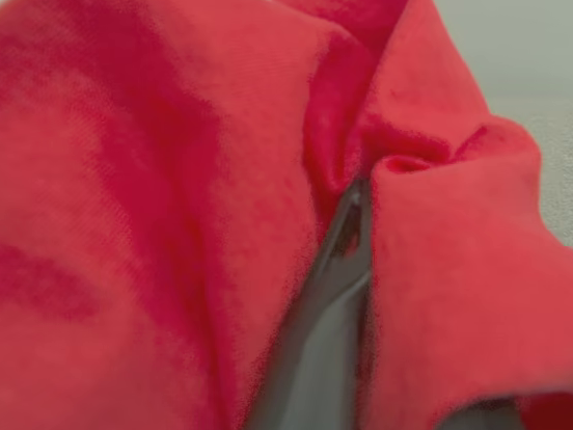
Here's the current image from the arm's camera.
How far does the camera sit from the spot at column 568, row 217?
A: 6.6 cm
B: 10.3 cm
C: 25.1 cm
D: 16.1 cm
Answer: C
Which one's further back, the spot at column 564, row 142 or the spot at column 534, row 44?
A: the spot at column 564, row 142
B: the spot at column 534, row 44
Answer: B
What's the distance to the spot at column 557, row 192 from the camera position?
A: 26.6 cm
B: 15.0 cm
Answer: A
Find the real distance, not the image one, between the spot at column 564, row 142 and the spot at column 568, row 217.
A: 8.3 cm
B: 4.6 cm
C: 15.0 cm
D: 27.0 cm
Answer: A
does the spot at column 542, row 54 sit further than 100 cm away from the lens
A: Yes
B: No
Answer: B
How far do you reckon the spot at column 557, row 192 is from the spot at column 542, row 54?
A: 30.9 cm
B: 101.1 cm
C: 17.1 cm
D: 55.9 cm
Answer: D
